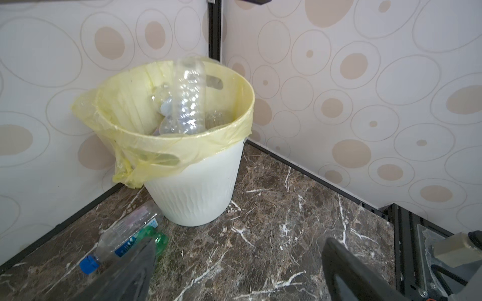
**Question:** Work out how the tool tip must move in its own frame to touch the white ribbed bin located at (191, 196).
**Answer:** 8.7 cm left / 12.9 cm down / 19.1 cm forward

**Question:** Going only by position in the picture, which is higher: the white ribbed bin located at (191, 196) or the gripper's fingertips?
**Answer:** the white ribbed bin located at (191, 196)

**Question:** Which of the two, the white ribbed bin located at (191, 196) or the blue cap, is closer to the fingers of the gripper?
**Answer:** white ribbed bin

